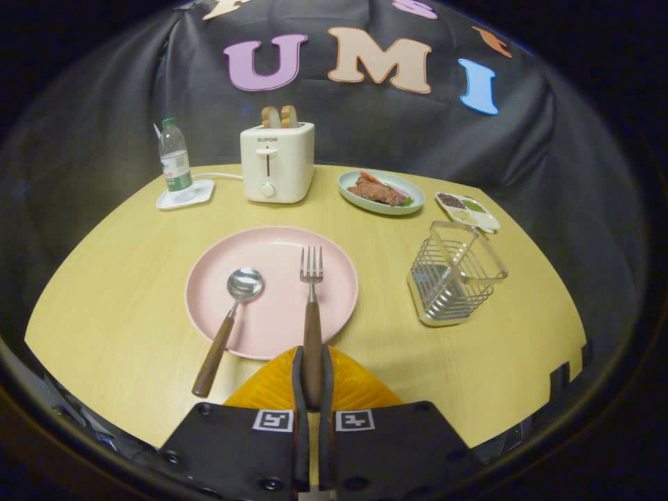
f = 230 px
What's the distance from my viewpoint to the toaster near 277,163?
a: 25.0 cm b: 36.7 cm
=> b: 36.7 cm
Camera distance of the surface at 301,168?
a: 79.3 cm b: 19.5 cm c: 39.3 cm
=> c: 39.3 cm
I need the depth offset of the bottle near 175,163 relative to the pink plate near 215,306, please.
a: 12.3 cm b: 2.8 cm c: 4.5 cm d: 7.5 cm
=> a: 12.3 cm
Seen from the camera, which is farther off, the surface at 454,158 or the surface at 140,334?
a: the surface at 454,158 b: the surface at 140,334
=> a: the surface at 454,158
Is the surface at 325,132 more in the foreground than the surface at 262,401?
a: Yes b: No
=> b: No
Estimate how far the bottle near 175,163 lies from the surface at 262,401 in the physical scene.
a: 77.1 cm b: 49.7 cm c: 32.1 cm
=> b: 49.7 cm
